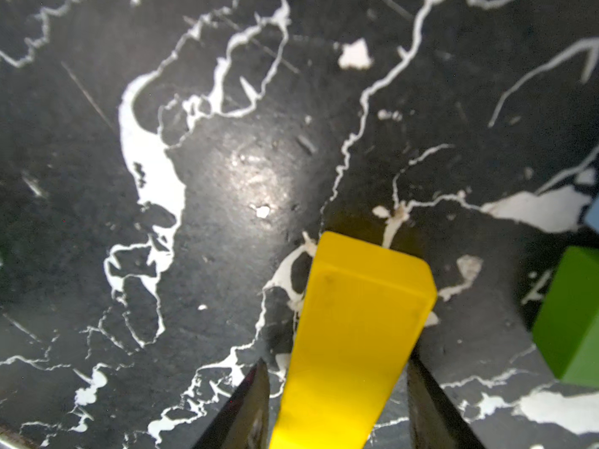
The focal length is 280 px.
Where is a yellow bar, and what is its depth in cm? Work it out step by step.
Location: (354, 330)
Edges: (293, 346), (401, 373)
Size in the image = √((401 - 293)² + (373 - 346)²) = 111 px
True size ≈ 2.9 cm
Depth = focal length · true size / size in the image = 280 · 2.9 / 111 = 7.3 cm
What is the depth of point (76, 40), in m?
0.063
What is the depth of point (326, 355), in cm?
7.4
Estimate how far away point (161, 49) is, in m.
0.062
